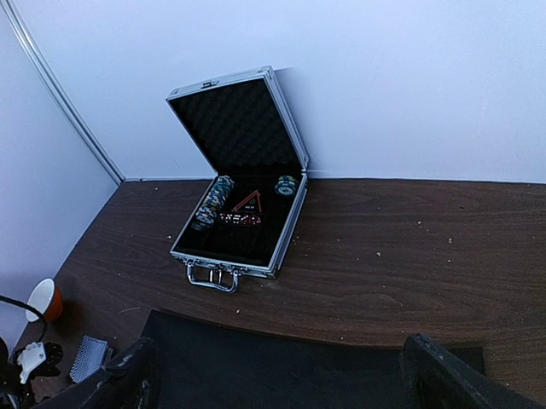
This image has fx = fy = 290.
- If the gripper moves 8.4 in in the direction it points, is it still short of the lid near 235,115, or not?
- yes
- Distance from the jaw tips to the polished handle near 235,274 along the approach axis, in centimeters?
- 28.7 cm or so.
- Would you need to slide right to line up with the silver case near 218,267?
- no
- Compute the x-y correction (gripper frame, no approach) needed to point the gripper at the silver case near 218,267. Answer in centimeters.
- The sideways and vertical offset from the gripper's axis to the silver case near 218,267 is 9.5 cm to the left and 19.0 cm down.
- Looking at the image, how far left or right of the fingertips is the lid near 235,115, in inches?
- For the lid near 235,115: 2.8 in to the left.
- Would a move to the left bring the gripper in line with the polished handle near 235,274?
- yes
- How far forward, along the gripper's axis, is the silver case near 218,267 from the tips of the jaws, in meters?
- About 0.311 m along the axis.
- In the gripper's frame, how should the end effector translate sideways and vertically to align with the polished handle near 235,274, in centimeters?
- The sideways and vertical offset from the gripper's axis to the polished handle near 235,274 is 6.4 cm to the left and 18.4 cm down.
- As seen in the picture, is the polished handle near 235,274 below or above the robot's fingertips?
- In the picture, the polished handle near 235,274 is above the robot's fingertips.
